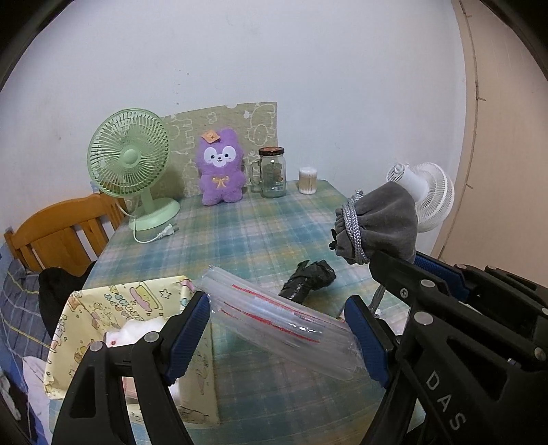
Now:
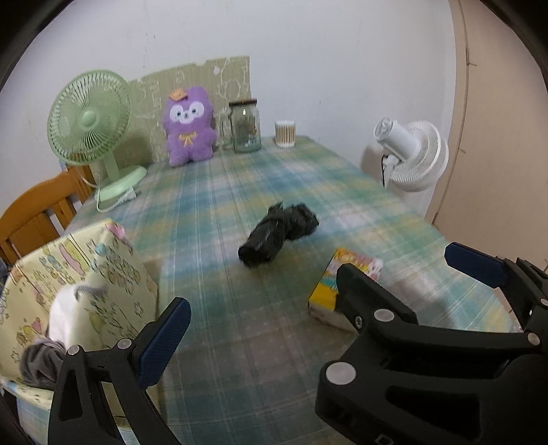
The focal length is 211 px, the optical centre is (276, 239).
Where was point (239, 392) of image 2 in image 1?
[277, 398]
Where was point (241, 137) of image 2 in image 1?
[268, 182]
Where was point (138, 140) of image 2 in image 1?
[171, 174]
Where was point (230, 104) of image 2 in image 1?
[260, 152]
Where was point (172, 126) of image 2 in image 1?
[206, 167]
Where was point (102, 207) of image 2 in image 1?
[140, 238]
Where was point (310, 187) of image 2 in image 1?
[329, 240]
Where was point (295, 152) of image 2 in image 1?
[316, 200]
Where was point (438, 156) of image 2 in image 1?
[444, 197]
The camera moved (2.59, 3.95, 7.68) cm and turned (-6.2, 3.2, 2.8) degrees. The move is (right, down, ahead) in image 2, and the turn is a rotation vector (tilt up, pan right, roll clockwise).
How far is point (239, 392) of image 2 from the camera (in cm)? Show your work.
Match in image 1: (277, 398)
Lens distortion: too large to triangulate
Estimated depth: about 12.8 cm
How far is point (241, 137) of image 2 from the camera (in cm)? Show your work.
Match in image 1: (268, 182)
Lens distortion: too large to triangulate
Estimated depth: about 48.1 cm
